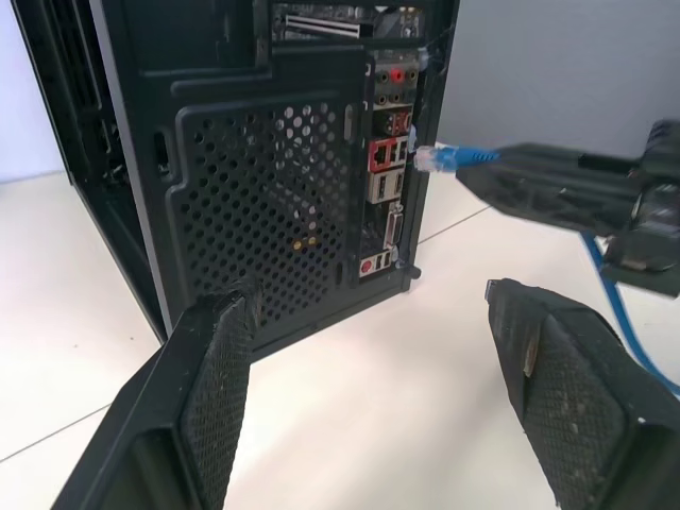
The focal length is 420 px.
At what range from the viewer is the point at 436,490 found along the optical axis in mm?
207

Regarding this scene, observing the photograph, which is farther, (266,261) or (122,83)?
(266,261)

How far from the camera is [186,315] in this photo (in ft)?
0.260

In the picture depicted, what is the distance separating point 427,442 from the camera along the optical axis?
0.228 metres

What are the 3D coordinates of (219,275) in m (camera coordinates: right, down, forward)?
(-0.065, 0.010, 0.224)

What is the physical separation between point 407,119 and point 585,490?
227mm

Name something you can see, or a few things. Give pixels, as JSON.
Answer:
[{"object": "mesh grille", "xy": [278, 203]}]

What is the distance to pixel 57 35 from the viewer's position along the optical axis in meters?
0.364

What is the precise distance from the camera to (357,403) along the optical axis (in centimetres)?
24.8

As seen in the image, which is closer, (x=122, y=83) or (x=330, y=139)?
(x=122, y=83)

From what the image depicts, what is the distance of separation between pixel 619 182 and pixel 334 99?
0.440 feet

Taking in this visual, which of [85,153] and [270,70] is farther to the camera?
[85,153]

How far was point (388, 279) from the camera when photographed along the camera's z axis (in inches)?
12.57

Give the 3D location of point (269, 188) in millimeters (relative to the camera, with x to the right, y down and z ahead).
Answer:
(-37, -36, 217)

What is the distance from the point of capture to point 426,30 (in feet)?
0.766

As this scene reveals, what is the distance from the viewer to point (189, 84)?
0.546ft

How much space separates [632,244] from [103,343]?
29.2 centimetres

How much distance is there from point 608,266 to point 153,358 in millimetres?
162
